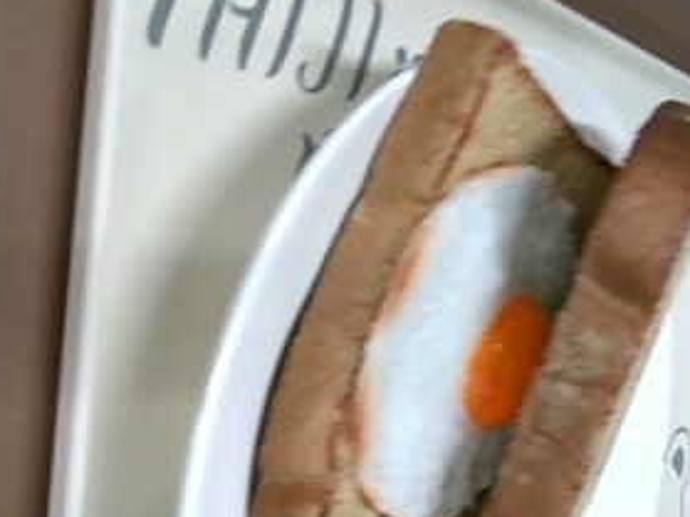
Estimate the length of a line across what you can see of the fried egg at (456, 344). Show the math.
True size ≈ 7.9 cm
Endpoints: (389, 516), (526, 166)
Apparent size = √((526 - 389)² + (516 - 166)²) = 376 px
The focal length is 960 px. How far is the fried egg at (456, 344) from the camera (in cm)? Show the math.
Distance = focal length × true size / apparent size = 960 × 7.9 / 376 = 20.2 cm
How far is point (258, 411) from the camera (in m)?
0.178
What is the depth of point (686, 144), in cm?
19.7
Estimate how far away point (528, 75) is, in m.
0.199
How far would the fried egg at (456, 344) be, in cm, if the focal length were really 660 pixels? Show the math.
Distance = focal length × true size / apparent size = 660 × 7.9 / 376 = 13.9 cm
